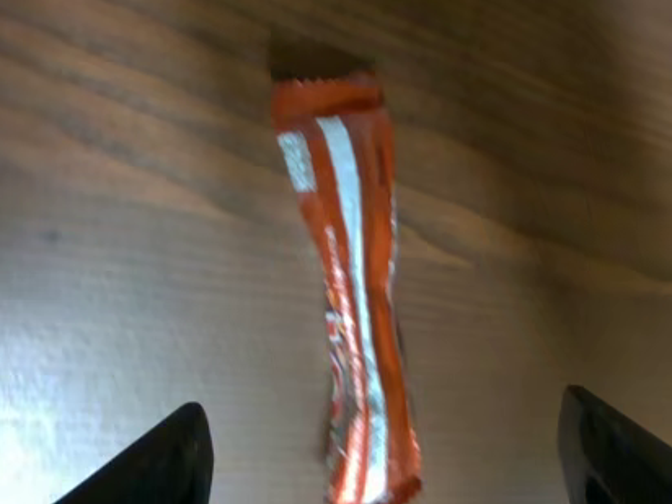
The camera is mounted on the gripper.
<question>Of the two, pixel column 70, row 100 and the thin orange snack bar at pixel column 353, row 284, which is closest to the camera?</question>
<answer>Pixel column 70, row 100 is nearer the lens.</answer>
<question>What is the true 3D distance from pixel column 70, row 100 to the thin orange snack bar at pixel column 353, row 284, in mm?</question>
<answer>About 113 mm apart.</answer>
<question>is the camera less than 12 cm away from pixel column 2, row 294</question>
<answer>nope</answer>
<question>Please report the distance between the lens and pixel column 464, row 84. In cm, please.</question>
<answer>21.4 cm.</answer>
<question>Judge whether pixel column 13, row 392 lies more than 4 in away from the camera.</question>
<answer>yep</answer>
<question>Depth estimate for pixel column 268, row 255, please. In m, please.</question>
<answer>About 0.202 m.</answer>
